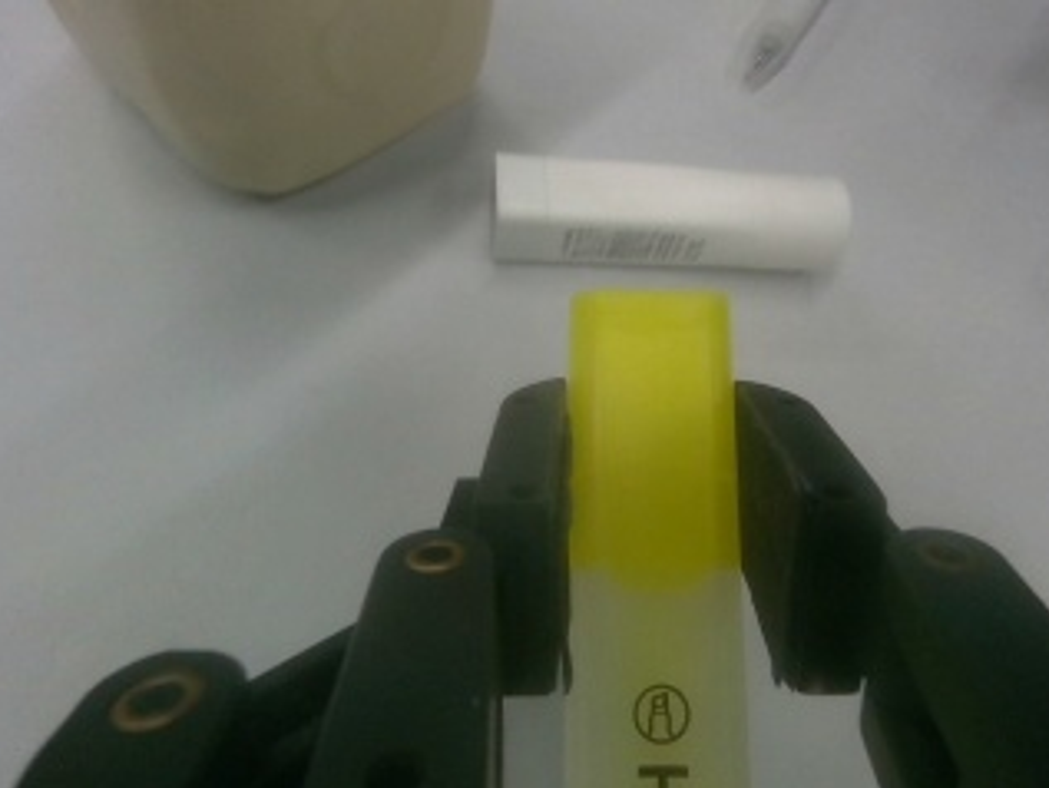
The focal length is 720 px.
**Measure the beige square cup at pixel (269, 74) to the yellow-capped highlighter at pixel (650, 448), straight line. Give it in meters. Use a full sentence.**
The actual distance between the beige square cup at pixel (269, 74) and the yellow-capped highlighter at pixel (650, 448) is close to 0.108 meters.

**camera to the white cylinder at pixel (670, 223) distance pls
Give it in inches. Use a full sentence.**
In camera coordinates, the white cylinder at pixel (670, 223) has a depth of 6.8 inches.

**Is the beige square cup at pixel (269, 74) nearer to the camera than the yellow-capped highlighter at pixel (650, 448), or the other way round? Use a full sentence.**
For the yellow-capped highlighter at pixel (650, 448) versus the beige square cup at pixel (269, 74), closer to the camera is the yellow-capped highlighter.

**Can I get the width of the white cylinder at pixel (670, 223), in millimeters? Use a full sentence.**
The real width of the white cylinder at pixel (670, 223) is roughly 24 millimeters.

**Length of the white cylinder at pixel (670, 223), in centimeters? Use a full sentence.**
The overall length of the white cylinder at pixel (670, 223) works out to 9.0 centimeters.

